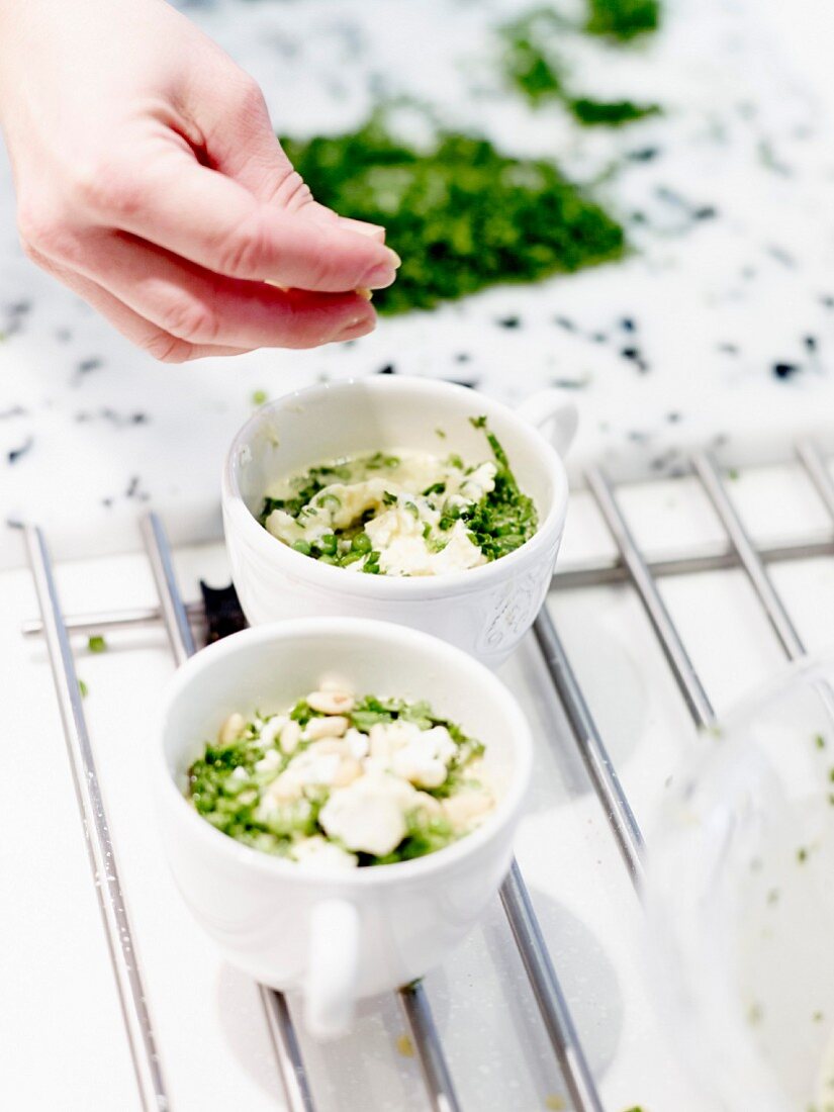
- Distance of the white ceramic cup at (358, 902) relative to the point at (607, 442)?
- 26.1 centimetres
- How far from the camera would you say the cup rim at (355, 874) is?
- 45.6 centimetres
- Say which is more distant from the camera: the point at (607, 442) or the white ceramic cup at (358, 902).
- The point at (607, 442)
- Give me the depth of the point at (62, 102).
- 53.5 centimetres
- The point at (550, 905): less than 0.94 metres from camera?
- Yes
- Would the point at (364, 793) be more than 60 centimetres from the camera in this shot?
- No
